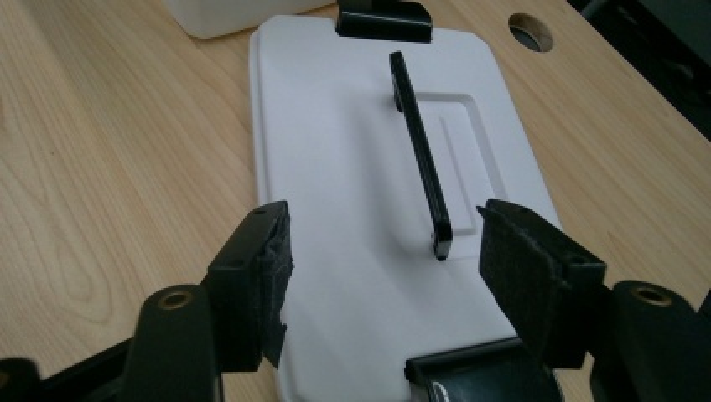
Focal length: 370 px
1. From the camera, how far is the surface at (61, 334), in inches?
Approx. 6.3 in
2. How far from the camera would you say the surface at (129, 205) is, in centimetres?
Approx. 18.7 cm
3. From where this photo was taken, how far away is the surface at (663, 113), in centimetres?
Approx. 34.8 cm
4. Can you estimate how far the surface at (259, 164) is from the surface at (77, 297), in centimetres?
Approx. 10.3 cm
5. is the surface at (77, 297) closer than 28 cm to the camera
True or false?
True
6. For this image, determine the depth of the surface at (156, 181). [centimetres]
Approx. 19.5 cm
